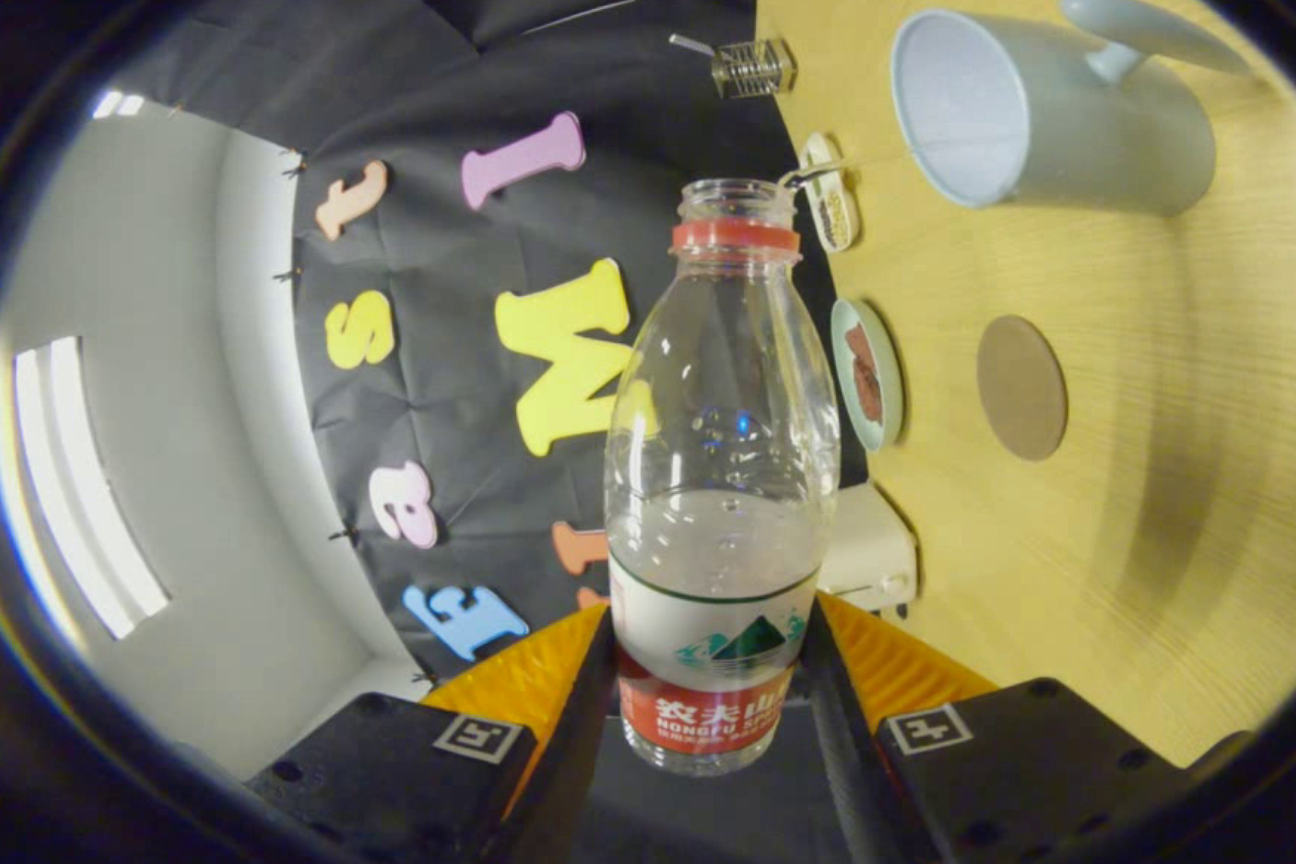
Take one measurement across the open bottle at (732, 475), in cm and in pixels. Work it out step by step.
Actual size ≈ 5.1 cm
Opposite edges: (605, 475), (838, 475)
Size in pixels = 838 - 605 = 233 px
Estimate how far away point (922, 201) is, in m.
0.338
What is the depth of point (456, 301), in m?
0.902
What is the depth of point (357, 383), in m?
1.017
